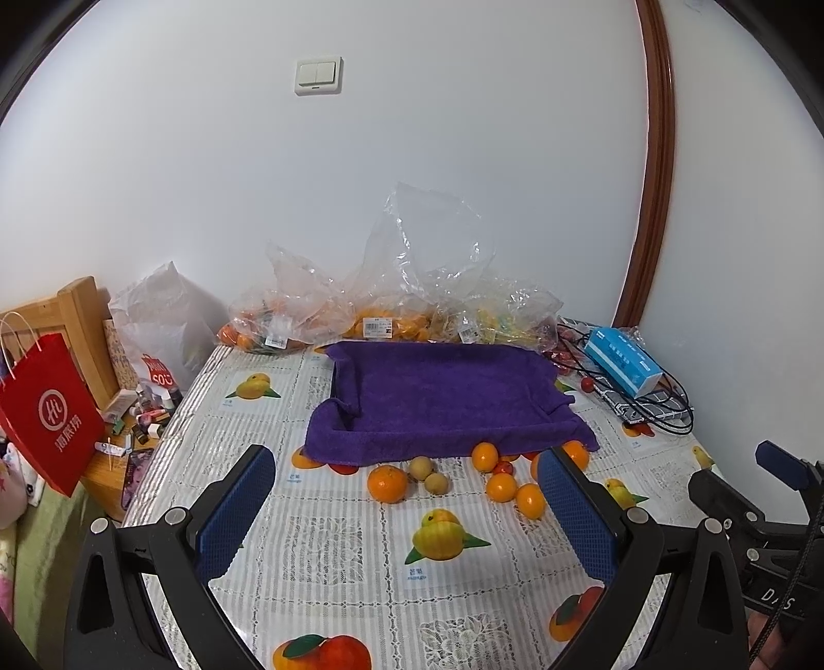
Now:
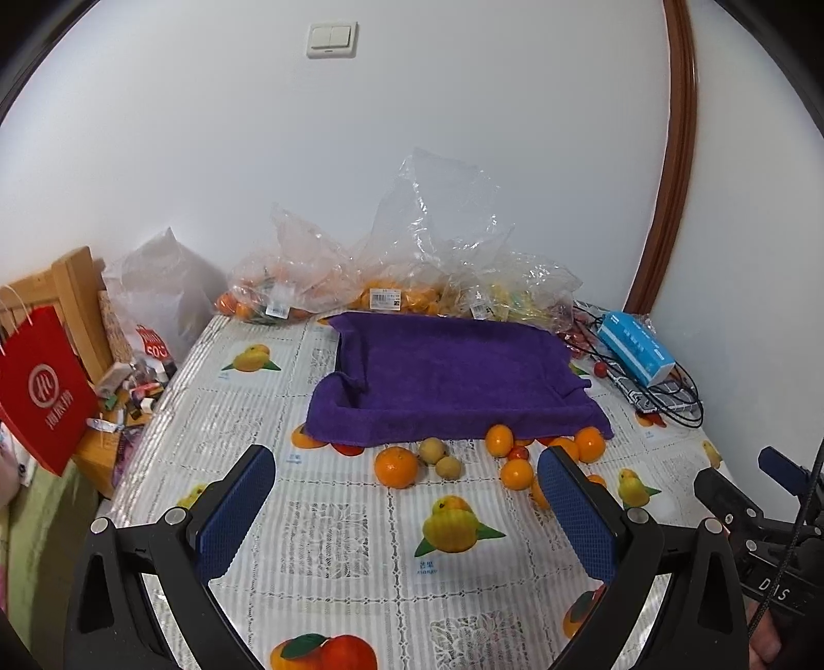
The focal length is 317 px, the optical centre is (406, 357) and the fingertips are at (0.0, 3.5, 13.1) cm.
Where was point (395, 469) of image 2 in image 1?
[386, 485]
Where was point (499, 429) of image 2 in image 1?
[484, 446]
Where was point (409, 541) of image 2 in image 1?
[400, 551]
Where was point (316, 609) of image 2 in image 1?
[315, 612]
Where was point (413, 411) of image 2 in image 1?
[403, 433]
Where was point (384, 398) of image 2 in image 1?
[376, 422]
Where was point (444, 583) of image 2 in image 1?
[432, 588]
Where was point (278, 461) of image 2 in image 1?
[280, 479]
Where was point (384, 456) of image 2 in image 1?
[376, 474]
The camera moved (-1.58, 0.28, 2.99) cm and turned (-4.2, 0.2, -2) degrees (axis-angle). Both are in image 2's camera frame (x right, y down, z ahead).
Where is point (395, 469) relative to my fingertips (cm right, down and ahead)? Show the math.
Same point in image 1: (386, 485)
Lens distortion: too large to triangulate
Depth ~ 28.0 cm
Right of the camera ~ -1.0 cm
Down from the camera ~ 10.3 cm
Offset = (right, down, depth) - fingertips = (-1.0, 10.3, 28.0) - (0.0, 3.5, 13.1) = (-1.0, 6.8, 14.9) cm
Would the fingertips close on that exact spot? no
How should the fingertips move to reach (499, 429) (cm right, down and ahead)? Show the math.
Same point in image 1: (484, 446)
Lens distortion: too large to triangulate
Depth ~ 33.2 cm
Right of the camera ~ 10.3 cm
Down from the camera ~ 7.9 cm
Offset = (right, down, depth) - fingertips = (10.3, 7.9, 33.2) - (0.0, 3.5, 13.1) = (10.3, 4.4, 20.1) cm
Would the fingertips close on that exact spot? no
